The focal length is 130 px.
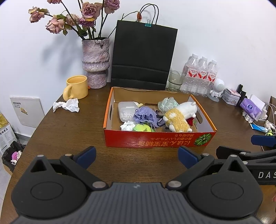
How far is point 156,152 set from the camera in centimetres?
34.9

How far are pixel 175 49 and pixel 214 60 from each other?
0.251 metres

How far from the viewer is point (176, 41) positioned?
1.805ft

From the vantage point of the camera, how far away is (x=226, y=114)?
57.2 cm

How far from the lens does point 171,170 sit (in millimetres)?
306

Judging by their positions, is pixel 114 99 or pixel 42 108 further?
pixel 42 108

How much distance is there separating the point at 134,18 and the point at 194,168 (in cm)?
62.6

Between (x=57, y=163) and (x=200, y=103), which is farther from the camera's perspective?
(x=200, y=103)

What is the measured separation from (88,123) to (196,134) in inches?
13.09

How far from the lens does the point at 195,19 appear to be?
18.29 inches

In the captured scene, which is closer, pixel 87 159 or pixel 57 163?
pixel 57 163

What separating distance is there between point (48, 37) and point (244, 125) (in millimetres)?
1186

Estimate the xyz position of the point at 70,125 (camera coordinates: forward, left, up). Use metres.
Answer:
(0.389, 0.223, -0.033)

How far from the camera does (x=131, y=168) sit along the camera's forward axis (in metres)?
0.301

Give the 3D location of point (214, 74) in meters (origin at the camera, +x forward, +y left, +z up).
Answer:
(0.594, -0.426, 0.228)

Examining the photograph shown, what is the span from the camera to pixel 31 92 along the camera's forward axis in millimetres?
705

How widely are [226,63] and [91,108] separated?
781mm

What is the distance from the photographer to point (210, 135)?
34.3cm

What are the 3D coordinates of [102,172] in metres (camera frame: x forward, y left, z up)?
(0.281, 0.084, -0.138)

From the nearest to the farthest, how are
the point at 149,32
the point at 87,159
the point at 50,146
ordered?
the point at 87,159, the point at 50,146, the point at 149,32

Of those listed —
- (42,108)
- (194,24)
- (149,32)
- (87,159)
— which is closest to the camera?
(87,159)

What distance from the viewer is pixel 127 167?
0.302 metres

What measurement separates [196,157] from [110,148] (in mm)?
278
